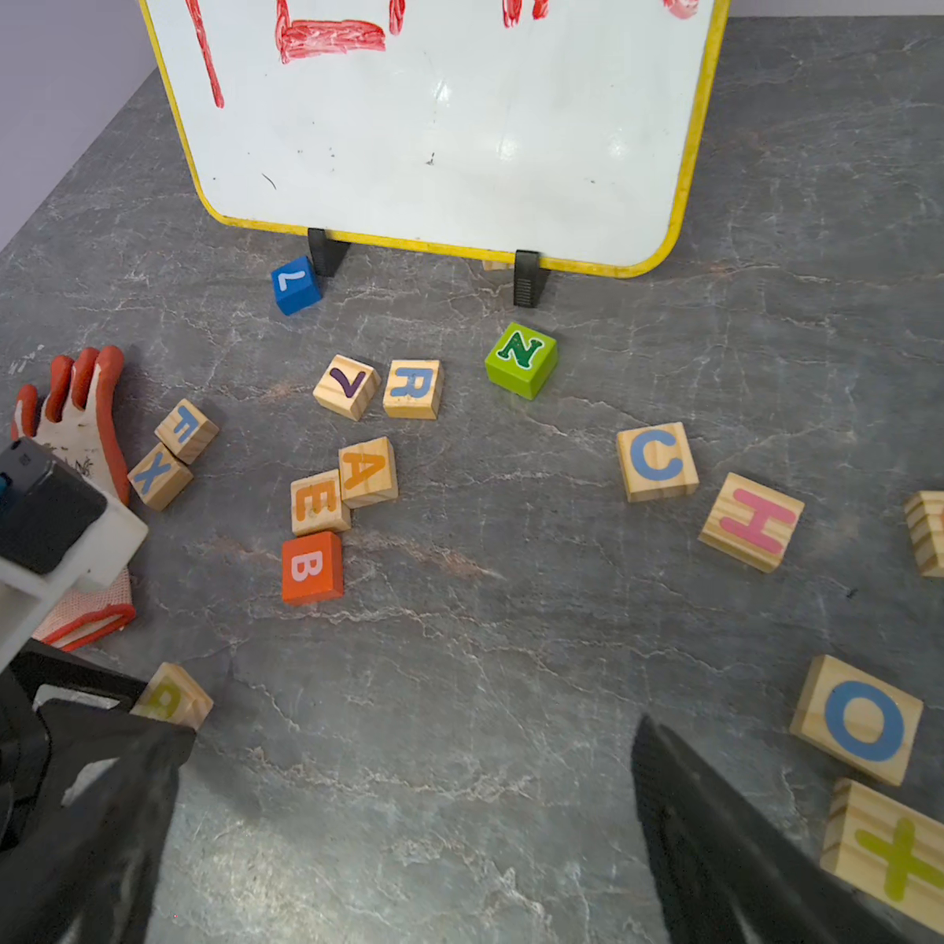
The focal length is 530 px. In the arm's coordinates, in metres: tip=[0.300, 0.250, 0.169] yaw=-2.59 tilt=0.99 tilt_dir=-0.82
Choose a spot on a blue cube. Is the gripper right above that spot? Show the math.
Blue cube: pixel (296, 289)
Spot straight below the gripper: (511, 765)
Gap right in the picture ≈ -0.118 m
Gap up in the picture ≈ 0.268 m
Picture right, in the arm's axes = (cos(yaw), sin(yaw)) = (cos(-2.59), sin(-2.59)) = (-0.852, -0.524)
Picture up, in the arm's axes = (-sin(yaw), cos(yaw)) = (0.524, -0.852)
Move = gap right * picture right + gap up * picture up = -0.118 * (-0.852, -0.524) + 0.268 * (0.524, -0.852) = (0.241, -0.167) m
Target = tip + move = (0.300, 0.250) + (0.241, -0.167) = (0.541, 0.083) m
Length of the move = sqrt(0.241^2 + (-0.167)^2) = 0.293 m
Lined up (within 0.02 m)? 0.293 >= 0.02, so no
